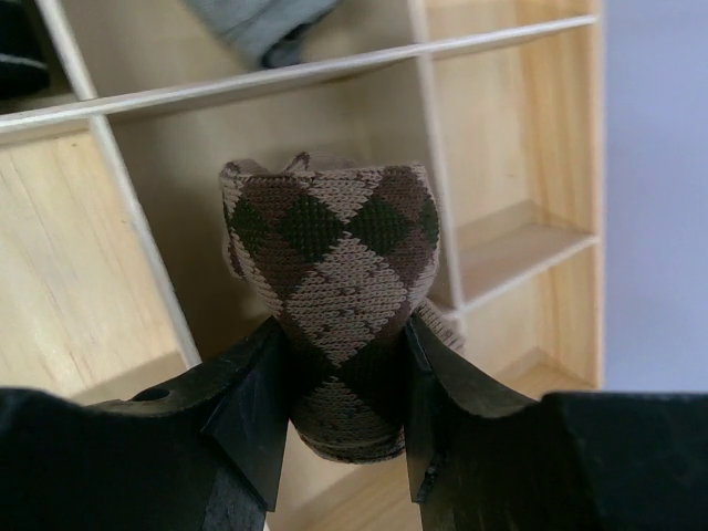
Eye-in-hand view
If I'm looking through this camera, how far away is the spot at [297, 72]? Roughly is fine. Reply in plain English.

It's roughly 133 mm from the lens.

Which object has the greater depth, the spot at [35, 252] or the spot at [242, 191]? Reply in plain English.

The spot at [35, 252] sits farther back.

please estimate depth for the spot at [558, 92]
Roughly is fine. Reply in plain English.

Estimated at 238 mm.

Which sits closer to the camera, the spot at [248, 181] or the spot at [615, 297], in this frame? Reply in plain English.

That would be the spot at [248, 181].

Between the spot at [297, 72] and the spot at [248, 181], how far is it? Roughly is fine. Reply in plain English.

Roughly 50 mm.

